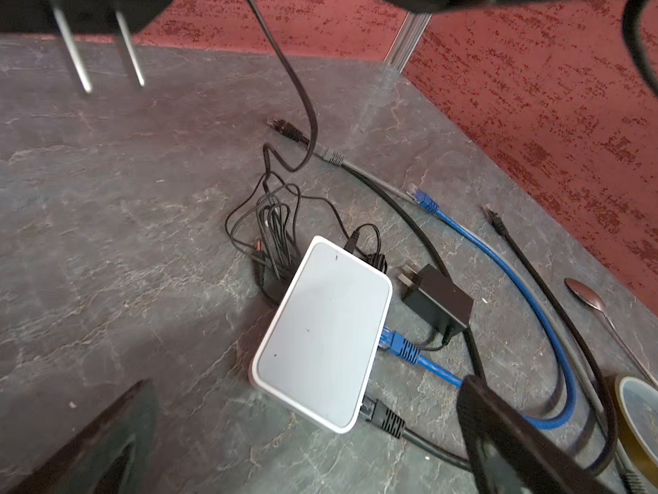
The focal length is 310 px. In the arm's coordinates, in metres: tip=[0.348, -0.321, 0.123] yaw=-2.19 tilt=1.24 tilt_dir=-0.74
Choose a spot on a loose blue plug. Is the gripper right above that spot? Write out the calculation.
Loose blue plug: at (423, 198)
Where the gripper would land: (238, 456)
Offset right in the picture ≈ 0.183 m
Offset up in the picture ≈ 0.236 m
Picture right, in the arm's axes = (cos(yaw), sin(yaw)) = (cos(-2.19), sin(-2.19)) = (-0.580, -0.814)
Picture up, in the arm's axes = (-sin(yaw), cos(yaw)) = (0.814, -0.580)
Move = offset right × picture right + offset up × picture up = 0.183 × (-0.580, -0.814) + 0.236 × (0.814, -0.580) = (0.086, -0.286) m
Target = tip + move = (0.348, -0.321) + (0.086, -0.286) = (0.434, -0.607) m
Distance to move = √(0.086² + (-0.286)²) = 0.299 m
Lined up (within 0.02 m)? 0.299 ≥ 0.02, so no
